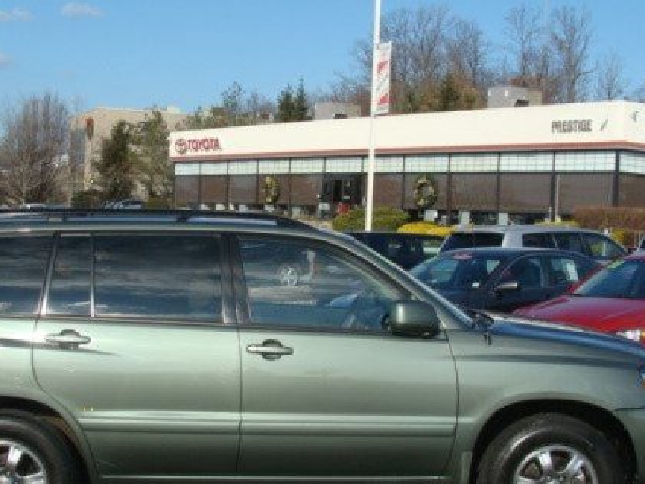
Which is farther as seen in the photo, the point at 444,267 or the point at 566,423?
the point at 444,267

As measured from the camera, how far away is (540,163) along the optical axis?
40652 mm

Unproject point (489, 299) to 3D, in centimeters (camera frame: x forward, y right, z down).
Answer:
(1254, 203, 70)

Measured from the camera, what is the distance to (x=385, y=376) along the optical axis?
18.1 ft

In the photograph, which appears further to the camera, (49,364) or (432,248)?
(432,248)

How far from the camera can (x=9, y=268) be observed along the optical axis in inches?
222

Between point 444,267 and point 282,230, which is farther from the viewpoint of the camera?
point 444,267

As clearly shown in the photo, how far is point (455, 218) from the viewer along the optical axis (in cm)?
4433

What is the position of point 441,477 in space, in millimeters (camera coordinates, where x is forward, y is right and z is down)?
(5633, 656, 1296)

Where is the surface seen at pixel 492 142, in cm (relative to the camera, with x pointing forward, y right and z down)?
(4252, 702, -414)

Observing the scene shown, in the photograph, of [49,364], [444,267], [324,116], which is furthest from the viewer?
[324,116]

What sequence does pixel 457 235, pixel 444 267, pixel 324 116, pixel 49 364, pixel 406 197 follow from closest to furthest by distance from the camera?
pixel 49 364, pixel 444 267, pixel 457 235, pixel 406 197, pixel 324 116

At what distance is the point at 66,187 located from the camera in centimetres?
6846

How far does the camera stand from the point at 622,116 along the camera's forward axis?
37.6 m

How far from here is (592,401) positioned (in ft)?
18.7

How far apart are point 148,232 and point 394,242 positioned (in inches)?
596

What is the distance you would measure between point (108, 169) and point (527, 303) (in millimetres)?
63786

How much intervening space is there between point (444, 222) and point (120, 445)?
39.7 metres

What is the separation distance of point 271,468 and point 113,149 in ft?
234

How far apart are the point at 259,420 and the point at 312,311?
709 mm

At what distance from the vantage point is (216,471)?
216 inches

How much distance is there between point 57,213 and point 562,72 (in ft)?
239

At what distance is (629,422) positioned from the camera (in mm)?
5745
